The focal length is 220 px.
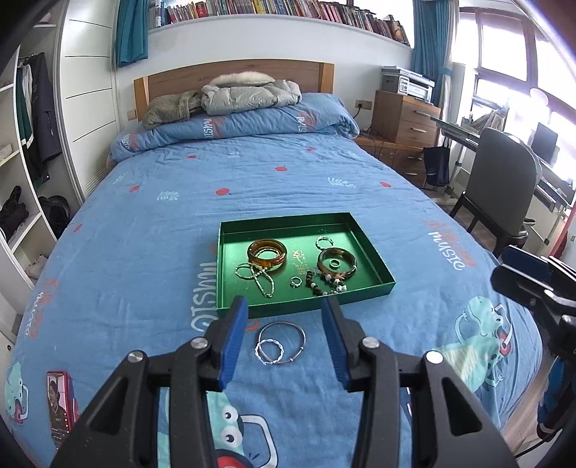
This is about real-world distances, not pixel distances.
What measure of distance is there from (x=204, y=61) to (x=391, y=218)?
65.79 inches

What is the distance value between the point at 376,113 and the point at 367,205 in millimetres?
1608

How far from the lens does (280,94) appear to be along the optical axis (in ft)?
3.603

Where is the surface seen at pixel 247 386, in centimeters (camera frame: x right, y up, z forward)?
(-5.1, -19.5, 25.1)

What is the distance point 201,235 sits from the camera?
475mm

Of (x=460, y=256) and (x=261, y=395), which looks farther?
(x=460, y=256)

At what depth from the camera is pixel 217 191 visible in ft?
2.078

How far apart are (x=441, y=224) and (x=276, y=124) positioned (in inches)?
39.98

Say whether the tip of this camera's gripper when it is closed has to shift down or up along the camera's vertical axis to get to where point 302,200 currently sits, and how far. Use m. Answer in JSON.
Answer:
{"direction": "up", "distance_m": 0.152}

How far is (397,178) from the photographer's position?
812 millimetres

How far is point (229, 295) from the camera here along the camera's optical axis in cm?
35.8

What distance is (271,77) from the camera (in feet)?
3.990

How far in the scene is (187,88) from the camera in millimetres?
1233

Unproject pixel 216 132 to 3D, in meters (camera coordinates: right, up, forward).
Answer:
(-0.382, 0.615, 1.088)

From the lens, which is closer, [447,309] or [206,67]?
[447,309]

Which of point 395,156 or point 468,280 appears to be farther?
point 395,156

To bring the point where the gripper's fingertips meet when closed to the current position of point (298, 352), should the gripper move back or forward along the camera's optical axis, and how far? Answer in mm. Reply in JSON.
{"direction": "forward", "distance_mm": 157}

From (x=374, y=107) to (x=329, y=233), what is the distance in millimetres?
1839

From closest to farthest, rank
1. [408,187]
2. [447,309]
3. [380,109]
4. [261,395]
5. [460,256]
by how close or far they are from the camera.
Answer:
[261,395] → [447,309] → [460,256] → [408,187] → [380,109]

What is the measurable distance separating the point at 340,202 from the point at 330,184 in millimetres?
122

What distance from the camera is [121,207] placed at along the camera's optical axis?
0.581m

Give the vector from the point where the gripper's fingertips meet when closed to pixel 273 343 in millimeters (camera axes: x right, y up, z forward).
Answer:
(-17, -113, 171)

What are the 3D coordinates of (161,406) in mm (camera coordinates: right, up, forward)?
(-172, -228, 207)

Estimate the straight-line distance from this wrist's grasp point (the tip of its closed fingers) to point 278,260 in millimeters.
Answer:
271

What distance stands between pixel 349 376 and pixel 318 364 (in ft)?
0.807

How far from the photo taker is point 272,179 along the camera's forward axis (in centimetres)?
70.6

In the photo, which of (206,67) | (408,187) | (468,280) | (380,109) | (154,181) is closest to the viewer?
(468,280)
